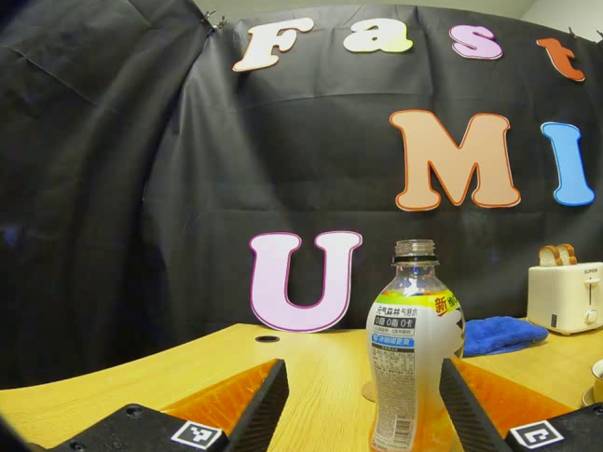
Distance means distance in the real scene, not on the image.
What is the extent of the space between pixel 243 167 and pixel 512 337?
0.785 metres

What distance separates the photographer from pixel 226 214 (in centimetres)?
80.6

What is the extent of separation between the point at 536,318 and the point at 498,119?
23.83 inches

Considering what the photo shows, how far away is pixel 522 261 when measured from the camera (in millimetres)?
603

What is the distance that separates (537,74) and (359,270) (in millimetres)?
952

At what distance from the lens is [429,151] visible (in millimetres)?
675

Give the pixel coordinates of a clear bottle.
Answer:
(413, 367)

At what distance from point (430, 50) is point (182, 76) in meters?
0.864

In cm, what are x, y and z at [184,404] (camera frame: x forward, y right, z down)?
(8.5, -4.8, 7.2)

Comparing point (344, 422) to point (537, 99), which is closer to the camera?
point (344, 422)

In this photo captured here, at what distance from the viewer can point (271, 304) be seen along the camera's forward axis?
732 millimetres

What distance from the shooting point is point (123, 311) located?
70.0 cm

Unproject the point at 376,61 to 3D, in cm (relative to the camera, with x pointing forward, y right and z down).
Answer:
(77.3, 20.2, -58.6)

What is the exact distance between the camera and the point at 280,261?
754 millimetres

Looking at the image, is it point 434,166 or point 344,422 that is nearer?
point 344,422

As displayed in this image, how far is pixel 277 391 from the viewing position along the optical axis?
0.112 m

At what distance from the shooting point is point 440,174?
663 mm
